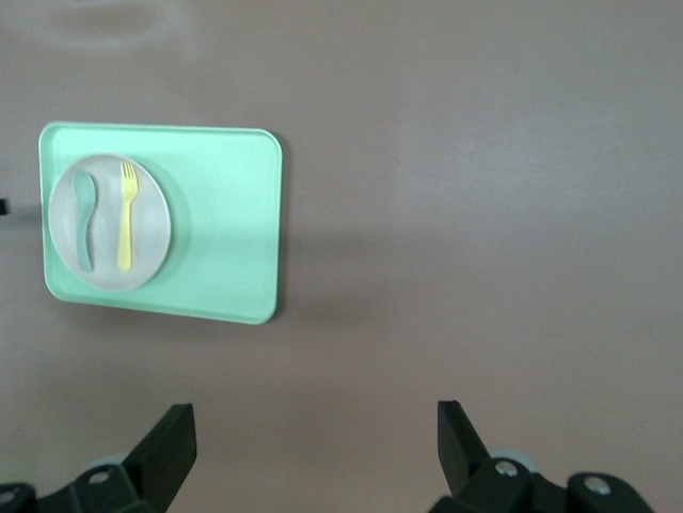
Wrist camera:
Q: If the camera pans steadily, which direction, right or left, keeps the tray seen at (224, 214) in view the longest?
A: left
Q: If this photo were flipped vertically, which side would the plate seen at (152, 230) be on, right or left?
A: left
